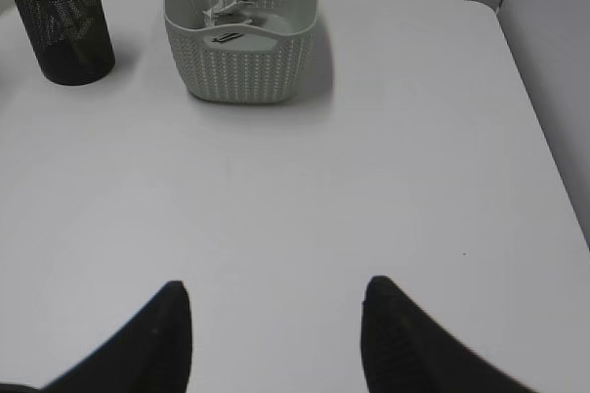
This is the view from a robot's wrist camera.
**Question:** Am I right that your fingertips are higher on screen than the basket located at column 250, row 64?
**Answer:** no

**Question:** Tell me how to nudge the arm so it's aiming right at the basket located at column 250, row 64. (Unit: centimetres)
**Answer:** 2.0cm to the left and 1.7cm up

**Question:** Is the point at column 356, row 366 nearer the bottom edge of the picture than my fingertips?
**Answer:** yes

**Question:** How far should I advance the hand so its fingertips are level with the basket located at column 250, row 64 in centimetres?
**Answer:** 37.1cm

